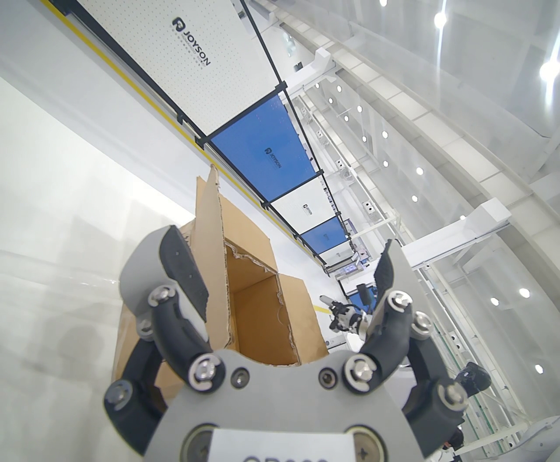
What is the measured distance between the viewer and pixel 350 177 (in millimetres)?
9007

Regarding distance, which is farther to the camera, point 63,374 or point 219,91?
point 219,91

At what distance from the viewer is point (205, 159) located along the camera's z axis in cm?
238.6

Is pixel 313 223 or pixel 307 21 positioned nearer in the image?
pixel 313 223

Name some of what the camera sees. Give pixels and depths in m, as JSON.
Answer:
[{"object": "box", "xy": [258, 298], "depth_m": 0.569}]

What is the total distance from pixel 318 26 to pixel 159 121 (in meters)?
11.217

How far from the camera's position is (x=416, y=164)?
8.104m

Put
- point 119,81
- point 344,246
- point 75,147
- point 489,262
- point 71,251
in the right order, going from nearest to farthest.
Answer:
point 71,251
point 75,147
point 119,81
point 344,246
point 489,262

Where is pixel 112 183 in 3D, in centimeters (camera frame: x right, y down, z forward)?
(-35.9, -10.0, 41.8)

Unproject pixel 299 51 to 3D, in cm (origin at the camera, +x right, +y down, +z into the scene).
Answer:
(59.3, -806.7, 905.4)

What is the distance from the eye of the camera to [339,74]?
9.383 meters

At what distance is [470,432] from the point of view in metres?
6.035

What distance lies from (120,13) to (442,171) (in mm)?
9226

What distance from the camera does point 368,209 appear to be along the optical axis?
8646 mm

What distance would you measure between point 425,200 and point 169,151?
950.4 cm

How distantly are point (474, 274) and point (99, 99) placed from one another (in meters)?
10.702

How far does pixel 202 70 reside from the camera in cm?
185.8

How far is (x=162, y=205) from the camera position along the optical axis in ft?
1.733
